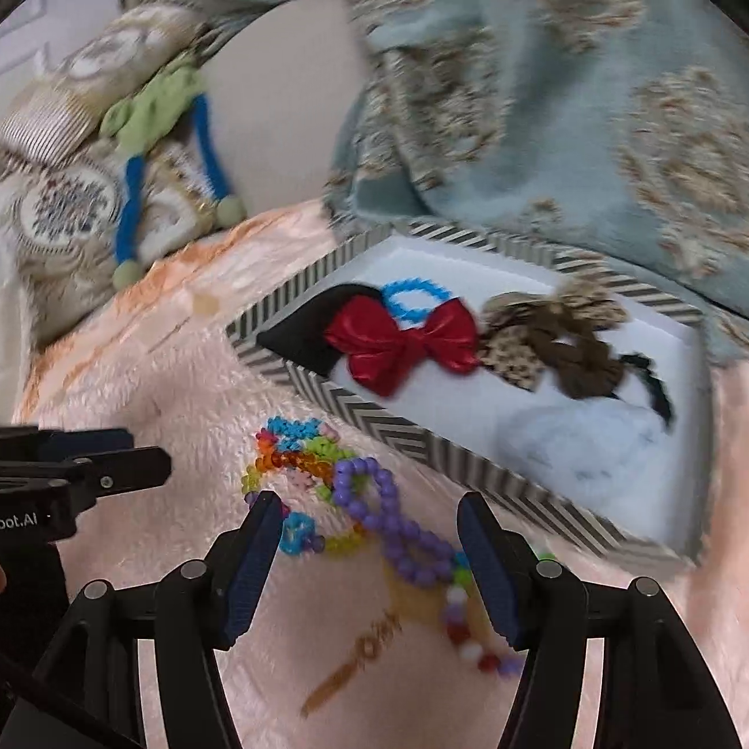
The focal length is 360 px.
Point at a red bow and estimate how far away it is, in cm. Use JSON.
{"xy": [382, 352], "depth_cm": 23.0}
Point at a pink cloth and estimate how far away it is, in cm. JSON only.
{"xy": [154, 367], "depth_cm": 25.8}
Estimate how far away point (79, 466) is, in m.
0.101
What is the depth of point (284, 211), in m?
0.532
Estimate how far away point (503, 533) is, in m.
0.088
